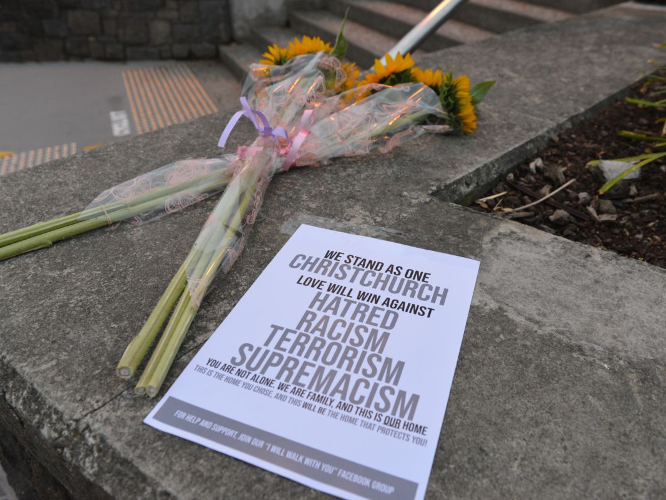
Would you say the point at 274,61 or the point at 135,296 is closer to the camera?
the point at 135,296

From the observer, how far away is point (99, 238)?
1.27 m

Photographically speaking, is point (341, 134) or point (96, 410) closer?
point (96, 410)

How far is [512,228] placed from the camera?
4.45ft

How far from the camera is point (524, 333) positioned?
1.05 meters

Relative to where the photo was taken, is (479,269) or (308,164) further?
(308,164)

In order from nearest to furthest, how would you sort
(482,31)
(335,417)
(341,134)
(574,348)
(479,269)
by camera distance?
(335,417)
(574,348)
(479,269)
(341,134)
(482,31)

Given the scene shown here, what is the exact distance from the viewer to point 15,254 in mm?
1209

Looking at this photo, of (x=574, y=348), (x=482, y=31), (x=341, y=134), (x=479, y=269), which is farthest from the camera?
(x=482, y=31)

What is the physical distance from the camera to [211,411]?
2.84 ft

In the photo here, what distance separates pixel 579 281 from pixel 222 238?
32.8 inches

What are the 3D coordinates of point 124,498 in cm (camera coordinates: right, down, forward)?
(-32, 38, 78)

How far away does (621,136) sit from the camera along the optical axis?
6.22 ft

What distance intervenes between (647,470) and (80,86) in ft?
13.6

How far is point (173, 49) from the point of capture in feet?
14.3

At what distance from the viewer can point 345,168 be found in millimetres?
1571

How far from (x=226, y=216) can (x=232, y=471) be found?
62 centimetres

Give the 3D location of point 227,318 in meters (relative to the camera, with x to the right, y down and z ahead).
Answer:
(-0.21, 0.14, 1.05)

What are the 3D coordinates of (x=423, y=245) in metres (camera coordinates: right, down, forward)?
(0.22, -0.01, 1.27)

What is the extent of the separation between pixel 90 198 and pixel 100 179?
11 centimetres

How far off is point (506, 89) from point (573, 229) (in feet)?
2.83

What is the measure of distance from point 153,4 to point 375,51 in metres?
1.94

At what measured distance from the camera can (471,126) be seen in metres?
1.72
